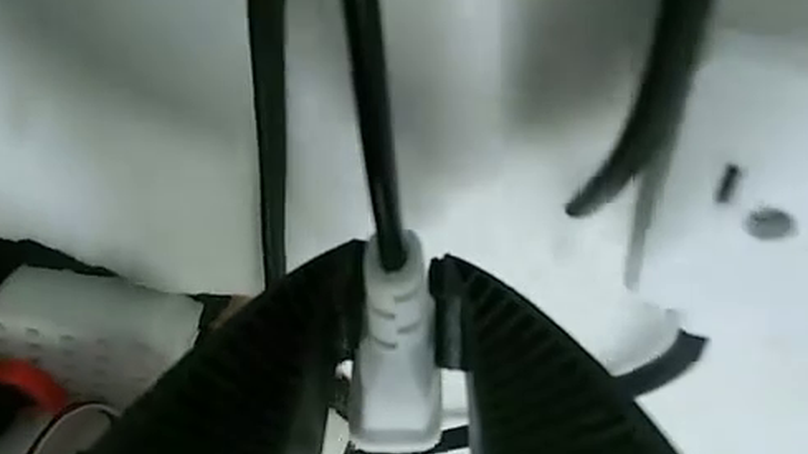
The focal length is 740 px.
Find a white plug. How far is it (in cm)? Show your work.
Pixel: (397, 387)
Edge pixels: (361, 343), (433, 343)
Size in the image = 433 − 361 = 72 px
Physical size ≈ 1.2 cm
Distance from the camera = focal length × physical size / size in the image = 740 × 1.2 / 72 = 12.3 cm
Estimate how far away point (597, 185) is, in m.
0.12
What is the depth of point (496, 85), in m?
0.12
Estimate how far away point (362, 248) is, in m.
0.13
